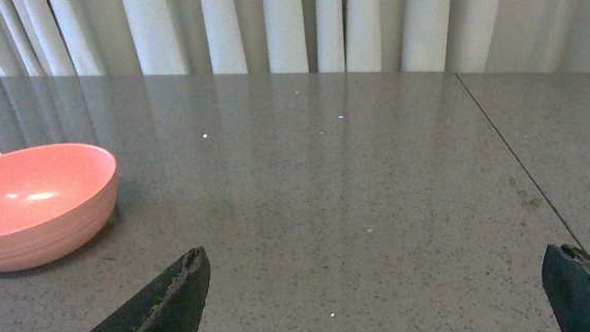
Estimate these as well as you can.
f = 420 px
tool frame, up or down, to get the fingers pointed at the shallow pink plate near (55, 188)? Down
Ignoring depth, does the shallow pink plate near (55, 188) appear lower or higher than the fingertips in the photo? Higher
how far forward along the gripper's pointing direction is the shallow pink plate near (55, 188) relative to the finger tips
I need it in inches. About 9.9 in
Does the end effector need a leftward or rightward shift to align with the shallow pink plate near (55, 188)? Left
